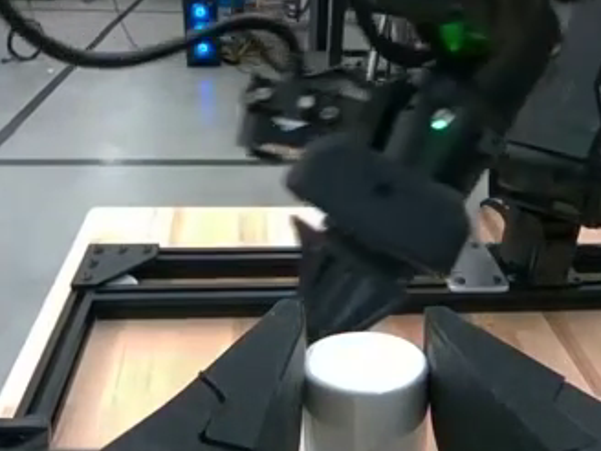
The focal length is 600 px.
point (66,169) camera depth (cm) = 259.6
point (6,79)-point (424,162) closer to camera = point (424,162)
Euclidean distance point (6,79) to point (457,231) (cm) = 399.5
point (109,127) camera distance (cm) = 302.5
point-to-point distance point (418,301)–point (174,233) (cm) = 24.2
